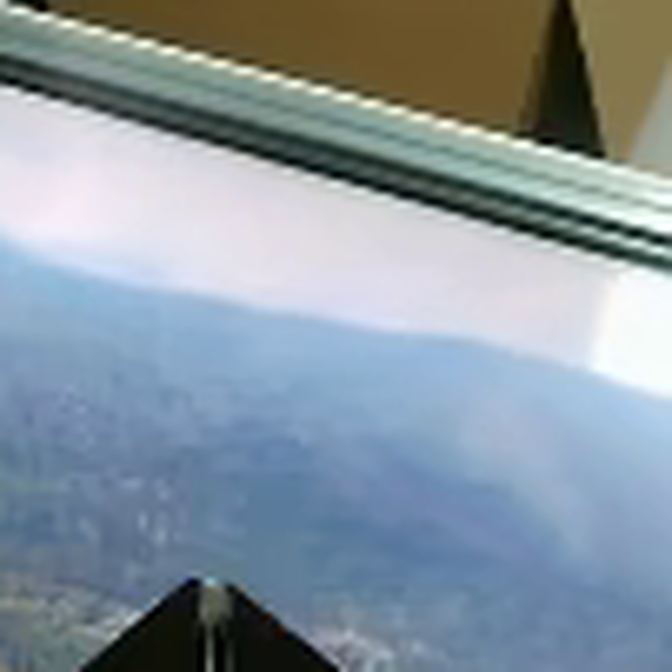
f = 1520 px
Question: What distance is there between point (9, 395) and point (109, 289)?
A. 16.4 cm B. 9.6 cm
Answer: B.

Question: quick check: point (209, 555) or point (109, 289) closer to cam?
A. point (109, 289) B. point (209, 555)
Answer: B.

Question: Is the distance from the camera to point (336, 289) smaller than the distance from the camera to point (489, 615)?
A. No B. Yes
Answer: A.

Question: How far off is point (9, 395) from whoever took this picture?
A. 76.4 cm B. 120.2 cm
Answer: A.

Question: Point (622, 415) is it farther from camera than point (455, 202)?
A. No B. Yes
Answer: A.

